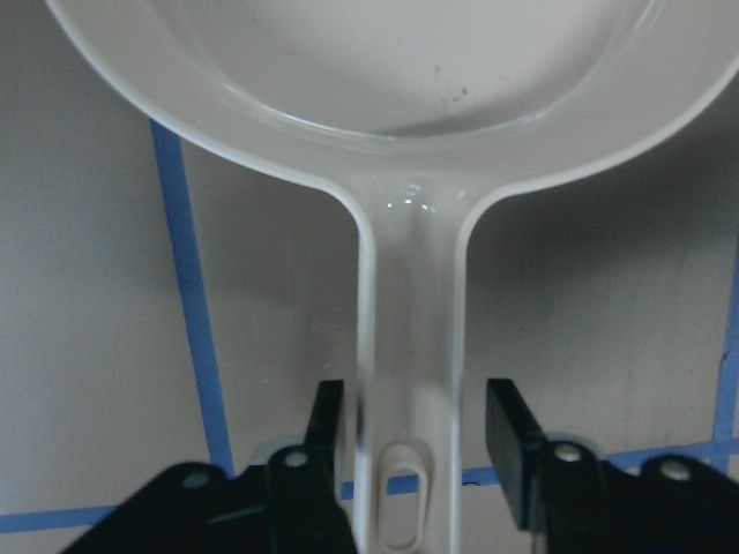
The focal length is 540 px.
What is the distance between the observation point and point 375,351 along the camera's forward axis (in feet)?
0.500

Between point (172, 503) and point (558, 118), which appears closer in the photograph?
point (172, 503)

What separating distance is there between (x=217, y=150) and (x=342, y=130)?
0.209ft

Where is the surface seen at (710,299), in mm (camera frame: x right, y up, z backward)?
(149, -11, -241)

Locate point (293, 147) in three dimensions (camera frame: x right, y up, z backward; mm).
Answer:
(-26, 39, -164)

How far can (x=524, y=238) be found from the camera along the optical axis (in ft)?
0.741

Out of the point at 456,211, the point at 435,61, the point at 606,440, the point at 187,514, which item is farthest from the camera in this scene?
the point at 606,440

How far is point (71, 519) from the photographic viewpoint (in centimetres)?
24.2

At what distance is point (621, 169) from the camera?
0.728 ft

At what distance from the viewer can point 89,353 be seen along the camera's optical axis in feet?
0.729

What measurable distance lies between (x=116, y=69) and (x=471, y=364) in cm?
17.4

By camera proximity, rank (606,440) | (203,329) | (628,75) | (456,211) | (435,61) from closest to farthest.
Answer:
1. (456,211)
2. (628,75)
3. (435,61)
4. (203,329)
5. (606,440)

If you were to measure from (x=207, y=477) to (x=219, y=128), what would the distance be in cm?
9.6

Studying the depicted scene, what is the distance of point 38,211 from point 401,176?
14.7 centimetres

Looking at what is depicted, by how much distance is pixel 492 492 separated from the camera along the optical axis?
258 mm

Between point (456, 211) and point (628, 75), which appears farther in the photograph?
point (628, 75)

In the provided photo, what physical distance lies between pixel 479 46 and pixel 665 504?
0.160 m

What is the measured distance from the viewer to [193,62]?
0.178m

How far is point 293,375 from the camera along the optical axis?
0.763ft

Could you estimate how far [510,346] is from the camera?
0.783ft

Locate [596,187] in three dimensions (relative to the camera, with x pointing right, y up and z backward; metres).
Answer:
(0.090, 0.036, -0.223)

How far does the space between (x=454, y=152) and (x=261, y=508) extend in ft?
0.398

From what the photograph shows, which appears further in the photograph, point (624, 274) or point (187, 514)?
point (624, 274)
